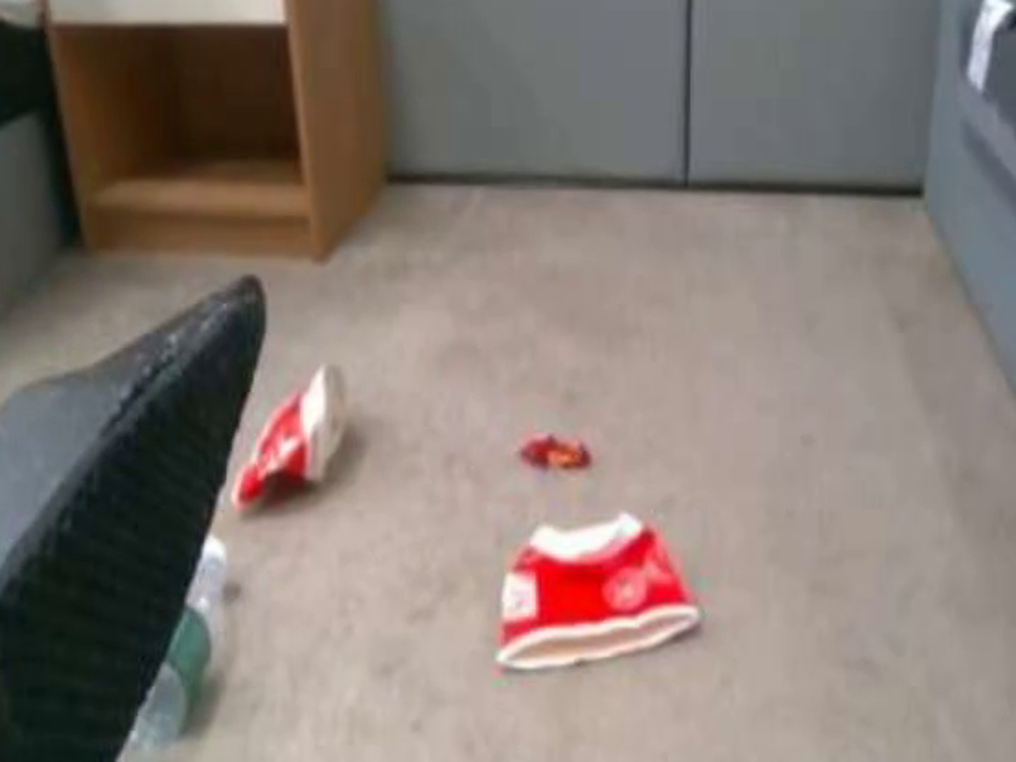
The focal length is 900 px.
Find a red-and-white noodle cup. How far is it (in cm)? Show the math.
Position in the image: (595, 586)
Edge pixels: (500, 605), (682, 576)
Size in the image = √((682 - 500)² + (605 - 576)²) = 184 px
True size ≈ 15.6 cm
Distance from the camera = focal length × true size / size in the image = 900 × 15.6 / 184 = 76.3 cm
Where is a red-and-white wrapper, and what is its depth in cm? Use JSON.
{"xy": [295, 435], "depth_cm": 90.4}
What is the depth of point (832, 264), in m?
1.346
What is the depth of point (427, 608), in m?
0.787
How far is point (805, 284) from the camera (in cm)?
129.0
